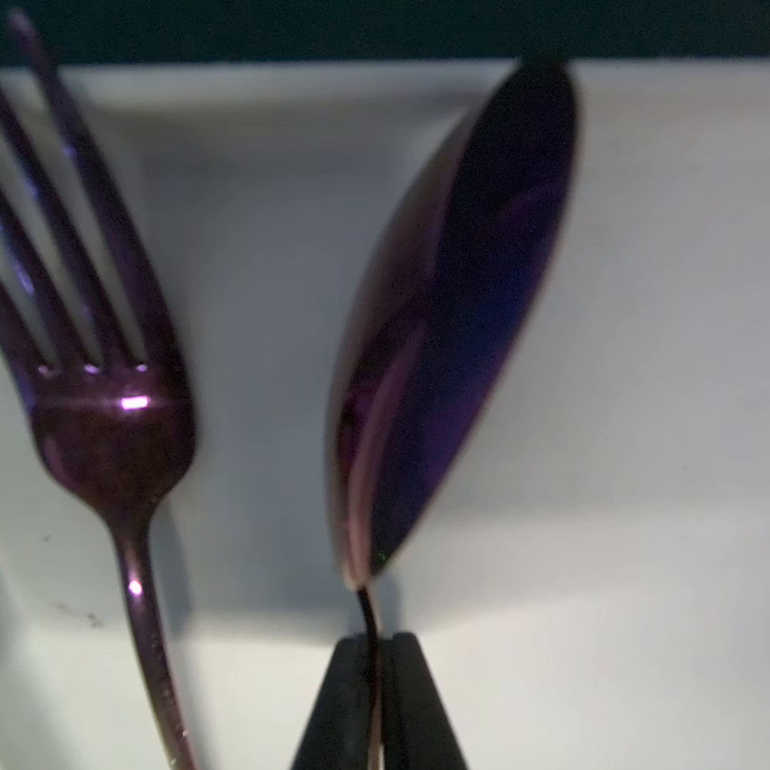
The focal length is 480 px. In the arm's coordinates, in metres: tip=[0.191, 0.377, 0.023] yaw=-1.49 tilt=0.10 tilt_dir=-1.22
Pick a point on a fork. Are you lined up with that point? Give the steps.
Fork: at (106, 405)
Where the gripper would land: (380, 640)
Error right in the picture ~ -0.040 m
Error up in the picture ~ 0.058 m
Picture right, in the arm's axes = (cos(yaw), sin(yaw)) = (cos(-1.49), sin(-1.49)) = (0.081, -0.997)
Picture up, in the arm's axes = (-sin(yaw), cos(yaw)) = (0.997, 0.081)
Move = error right * picture right + error up * picture up = -0.040 * (0.081, -0.997) + 0.058 * (0.997, 0.081) = (0.055, 0.045) m
Target = tip + move = (0.191, 0.377) + (0.055, 0.045) = (0.246, 0.422) m
Length of the move = sqrt(0.055**2 + 0.045**2) = 0.071 m
Lined up (within 0.02 m)? 0.071 >= 0.02, so no
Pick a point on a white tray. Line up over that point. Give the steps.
White tray: at (716, 588)
Where the gripper would land: (380, 640)
Error right in the picture ~ 0.077 m
Error up in the picture ~ 0.007 m
Picture right, in the arm's axes = (cos(yaw), sin(yaw)) = (cos(-1.49), sin(-1.49)) = (0.081, -0.997)
Picture up, in the arm's axes = (-sin(yaw), cos(yaw)) = (0.997, 0.081)
Move = error right * picture right + error up * picture up = 0.077 * (0.081, -0.997) + 0.007 * (0.997, 0.081) = (0.013, -0.076) m
Target = tip + move = (0.191, 0.377) + (0.013, -0.076) = (0.204, 0.301) m
Length of the move = sqrt(0.013**2 + (-0.076)**2) = 0.077 m
Lined up before moving (within 0.02 m)? 0.077 >= 0.02, so no
